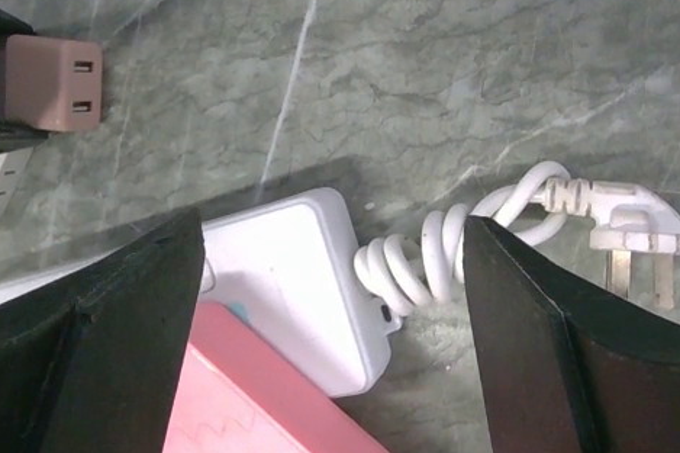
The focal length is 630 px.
The brown USB adapter sits toward which compass direction, west or east, if this photo was taken with the camera level and looking north?

West

If a loop walks image rows from top to bottom, which of the pink block at pixel x=263, y=442 or the brown USB adapter does it hit last?

The pink block

Camera's-eye view: which sideways move, right or left, would risk hitting the brown USB adapter?

Left

